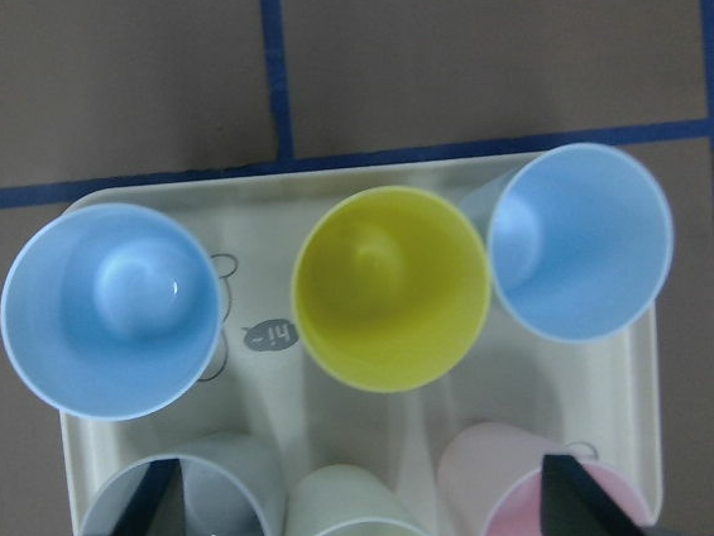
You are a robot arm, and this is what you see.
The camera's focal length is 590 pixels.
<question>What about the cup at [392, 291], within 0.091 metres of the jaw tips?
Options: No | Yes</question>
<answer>No</answer>
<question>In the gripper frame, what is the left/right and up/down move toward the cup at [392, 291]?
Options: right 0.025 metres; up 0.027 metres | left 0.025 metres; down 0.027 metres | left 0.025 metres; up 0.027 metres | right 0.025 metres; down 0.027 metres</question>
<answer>right 0.025 metres; up 0.027 metres</answer>
